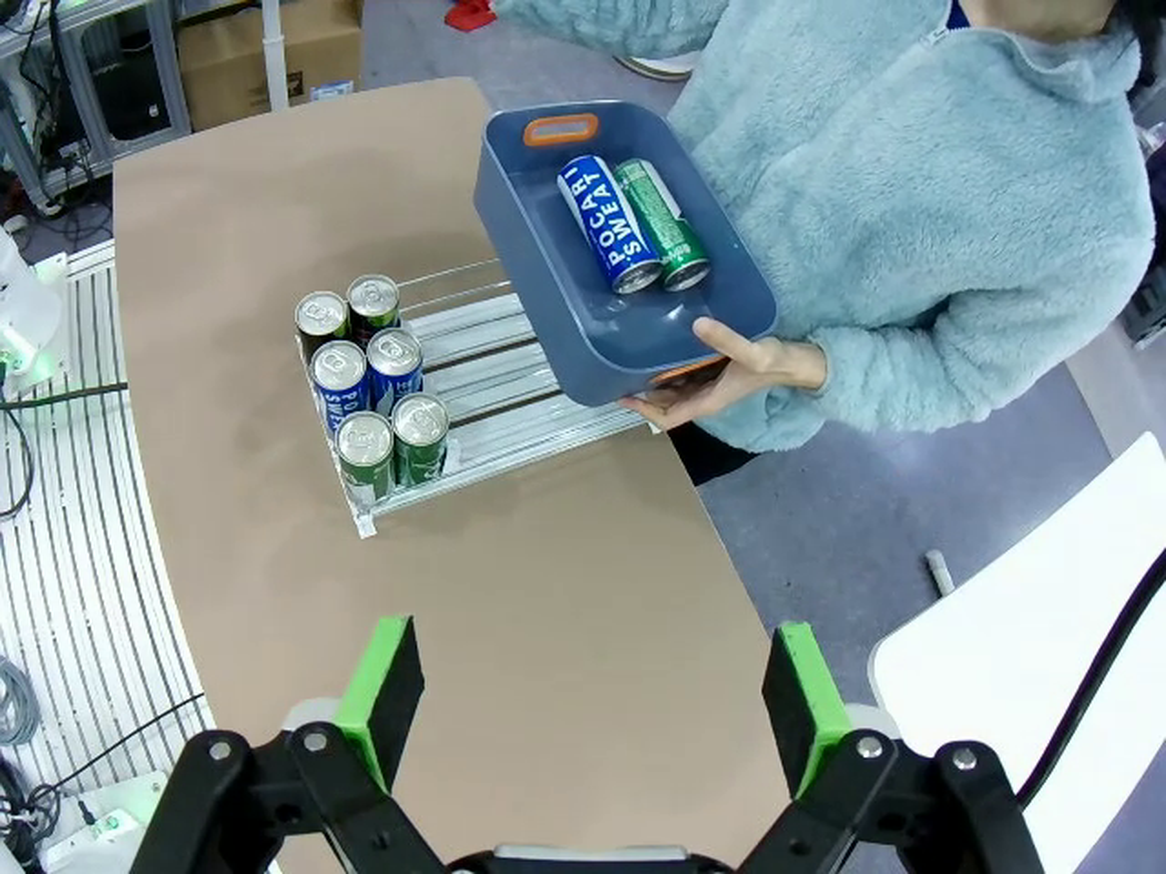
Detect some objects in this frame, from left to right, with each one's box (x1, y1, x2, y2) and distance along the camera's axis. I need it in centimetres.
cardboard box: [179, 0, 361, 131], 152.4 cm
black soda can: [295, 291, 350, 362], 60.0 cm
blue soda can: [310, 340, 368, 433], 56.7 cm
green soda can: [335, 412, 395, 506], 55.3 cm
white metal rack: [343, 264, 643, 537], 76.6 cm
black soda can: [346, 275, 399, 348], 62.0 cm
blue soda can: [368, 328, 423, 417], 58.7 cm
green soda can: [392, 393, 450, 488], 57.1 cm
blue soda can: [557, 155, 663, 295], 56.0 cm
green soda can: [614, 158, 711, 291], 57.4 cm
white stool: [869, 435, 1166, 874], 79.5 cm

